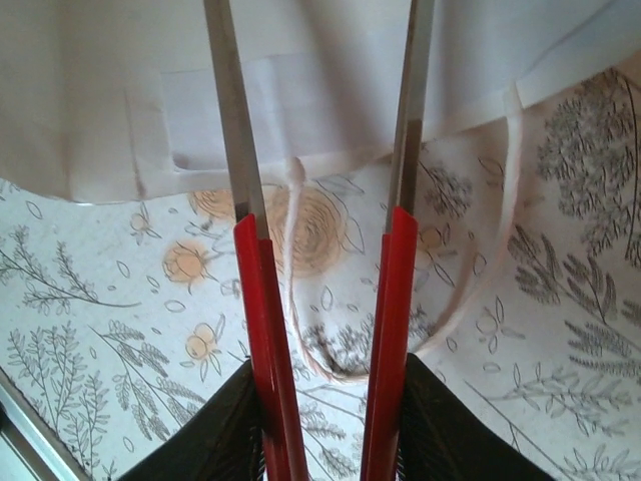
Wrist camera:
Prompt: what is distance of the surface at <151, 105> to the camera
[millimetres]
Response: Roughly 172 mm.

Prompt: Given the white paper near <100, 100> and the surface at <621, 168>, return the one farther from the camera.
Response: Probably the white paper near <100, 100>.

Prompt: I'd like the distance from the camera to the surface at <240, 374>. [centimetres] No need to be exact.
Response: Maybe 8 cm.

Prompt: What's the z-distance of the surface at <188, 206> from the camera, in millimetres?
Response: Estimated at 174 mm.

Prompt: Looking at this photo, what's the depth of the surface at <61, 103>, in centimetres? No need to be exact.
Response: It's about 18 cm away.

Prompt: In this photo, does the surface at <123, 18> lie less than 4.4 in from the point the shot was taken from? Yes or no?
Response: No

